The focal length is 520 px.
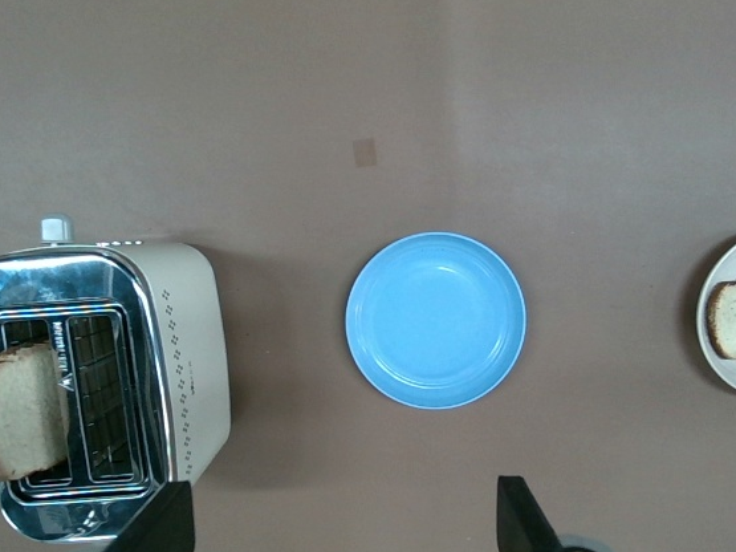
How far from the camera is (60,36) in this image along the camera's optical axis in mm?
568

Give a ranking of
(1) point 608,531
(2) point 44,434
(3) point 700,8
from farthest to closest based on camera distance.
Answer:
(1) point 608,531, (3) point 700,8, (2) point 44,434

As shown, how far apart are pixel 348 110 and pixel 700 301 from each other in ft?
1.465

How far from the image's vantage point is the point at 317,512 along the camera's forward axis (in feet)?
2.008

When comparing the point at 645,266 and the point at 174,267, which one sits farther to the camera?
the point at 645,266

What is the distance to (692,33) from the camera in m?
0.553

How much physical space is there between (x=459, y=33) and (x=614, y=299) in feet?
1.122

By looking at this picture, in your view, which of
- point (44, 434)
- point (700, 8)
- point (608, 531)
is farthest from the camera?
point (608, 531)

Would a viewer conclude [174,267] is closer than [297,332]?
Yes

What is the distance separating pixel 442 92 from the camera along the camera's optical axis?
1.852ft

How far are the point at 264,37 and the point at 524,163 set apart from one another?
31.4cm

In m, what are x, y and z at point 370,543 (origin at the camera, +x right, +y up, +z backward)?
(0.003, -0.327, -0.614)

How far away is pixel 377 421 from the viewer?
600mm

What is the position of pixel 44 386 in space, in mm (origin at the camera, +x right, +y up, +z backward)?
(-264, -91, -420)

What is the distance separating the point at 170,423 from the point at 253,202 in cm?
26.0

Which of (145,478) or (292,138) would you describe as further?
(292,138)

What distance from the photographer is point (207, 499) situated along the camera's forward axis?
2.013ft

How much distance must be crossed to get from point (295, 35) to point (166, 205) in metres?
0.233

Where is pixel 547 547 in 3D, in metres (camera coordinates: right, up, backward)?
(0.040, -0.060, -0.110)

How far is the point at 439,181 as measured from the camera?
1.881 feet

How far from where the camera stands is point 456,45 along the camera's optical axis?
0.560 metres

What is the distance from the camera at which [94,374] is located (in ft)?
1.418

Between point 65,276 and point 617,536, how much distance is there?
0.661 m
